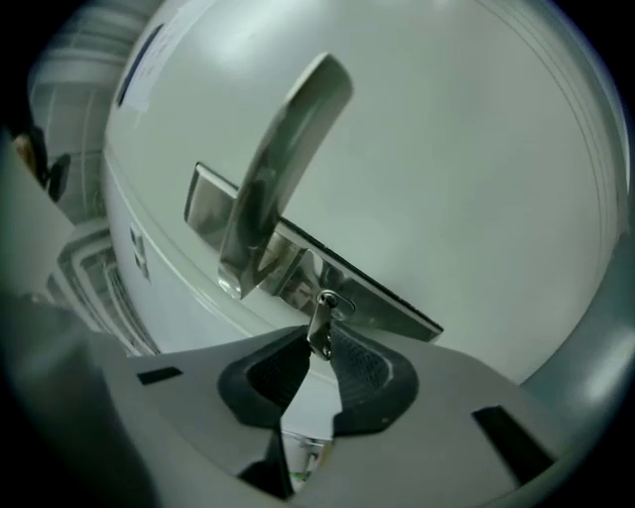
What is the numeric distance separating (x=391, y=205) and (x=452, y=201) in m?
0.060

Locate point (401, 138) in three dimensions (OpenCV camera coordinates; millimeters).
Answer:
(69, -94, 99)

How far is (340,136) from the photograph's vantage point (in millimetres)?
110

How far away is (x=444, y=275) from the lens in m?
0.126

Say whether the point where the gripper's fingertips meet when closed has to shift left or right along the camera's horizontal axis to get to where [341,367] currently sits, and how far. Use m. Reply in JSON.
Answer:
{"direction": "right", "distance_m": 0.023}

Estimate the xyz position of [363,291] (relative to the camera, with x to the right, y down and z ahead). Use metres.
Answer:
(0.044, 0.040, 0.142)

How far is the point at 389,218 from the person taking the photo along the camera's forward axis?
0.123 metres

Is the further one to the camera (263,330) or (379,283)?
(263,330)

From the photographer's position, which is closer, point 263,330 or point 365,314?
point 365,314

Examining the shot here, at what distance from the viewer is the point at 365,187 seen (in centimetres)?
12.0

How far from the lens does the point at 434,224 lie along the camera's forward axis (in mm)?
116

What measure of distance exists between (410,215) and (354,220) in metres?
0.050

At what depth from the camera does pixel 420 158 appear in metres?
0.101

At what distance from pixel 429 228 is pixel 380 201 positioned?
2.04 inches

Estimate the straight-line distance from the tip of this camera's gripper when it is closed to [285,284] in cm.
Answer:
4.8

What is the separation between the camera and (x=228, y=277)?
103mm

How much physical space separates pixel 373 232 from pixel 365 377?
0.110 metres

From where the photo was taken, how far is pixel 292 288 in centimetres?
14.2

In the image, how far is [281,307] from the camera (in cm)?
14.9

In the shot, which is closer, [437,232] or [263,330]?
[437,232]

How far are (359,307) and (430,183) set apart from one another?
5.32 inches

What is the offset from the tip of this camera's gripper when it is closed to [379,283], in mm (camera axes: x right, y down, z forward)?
(67, -21, 35)

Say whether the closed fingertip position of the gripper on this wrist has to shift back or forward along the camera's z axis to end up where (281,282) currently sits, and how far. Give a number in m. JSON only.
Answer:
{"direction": "forward", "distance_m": 0.034}

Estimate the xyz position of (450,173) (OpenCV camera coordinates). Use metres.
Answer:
(0.115, -0.068, 0.097)

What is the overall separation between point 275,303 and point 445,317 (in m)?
0.199
